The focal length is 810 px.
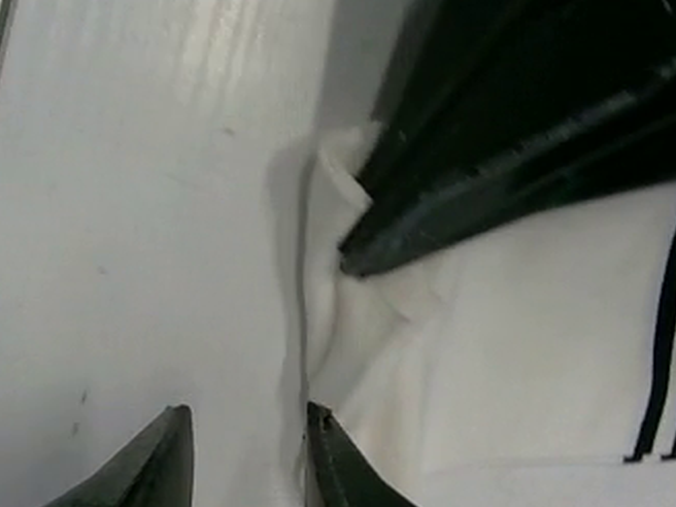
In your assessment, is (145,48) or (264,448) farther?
(264,448)

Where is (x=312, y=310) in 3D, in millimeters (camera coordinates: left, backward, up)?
(7, -198, -14)

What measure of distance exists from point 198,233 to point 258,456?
58mm

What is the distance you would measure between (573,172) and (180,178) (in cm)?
8.5

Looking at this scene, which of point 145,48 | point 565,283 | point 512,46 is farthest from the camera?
point 565,283

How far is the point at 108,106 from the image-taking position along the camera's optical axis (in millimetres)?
173

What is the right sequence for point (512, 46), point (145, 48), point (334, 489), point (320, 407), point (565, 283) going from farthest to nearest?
point (565, 283) → point (320, 407) → point (145, 48) → point (512, 46) → point (334, 489)

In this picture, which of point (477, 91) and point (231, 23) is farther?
point (231, 23)

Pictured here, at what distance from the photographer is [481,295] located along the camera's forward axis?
215 millimetres

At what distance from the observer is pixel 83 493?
99 millimetres

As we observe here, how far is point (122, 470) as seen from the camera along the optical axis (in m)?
0.108

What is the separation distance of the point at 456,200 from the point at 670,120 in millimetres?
48

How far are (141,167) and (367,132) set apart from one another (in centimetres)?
5.4

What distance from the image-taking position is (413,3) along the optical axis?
0.197 meters

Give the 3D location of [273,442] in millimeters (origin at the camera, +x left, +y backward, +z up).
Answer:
(16, -199, -47)

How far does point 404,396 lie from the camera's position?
0.211 metres

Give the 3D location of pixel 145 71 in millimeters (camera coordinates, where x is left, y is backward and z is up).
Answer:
(42, -175, 39)

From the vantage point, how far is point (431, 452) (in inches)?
8.54

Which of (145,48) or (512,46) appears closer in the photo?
(512,46)

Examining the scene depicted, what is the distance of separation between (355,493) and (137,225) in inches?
3.87

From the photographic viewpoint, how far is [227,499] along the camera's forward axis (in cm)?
19.6

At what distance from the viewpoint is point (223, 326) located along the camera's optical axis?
190 millimetres

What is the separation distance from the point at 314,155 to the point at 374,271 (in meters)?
0.031
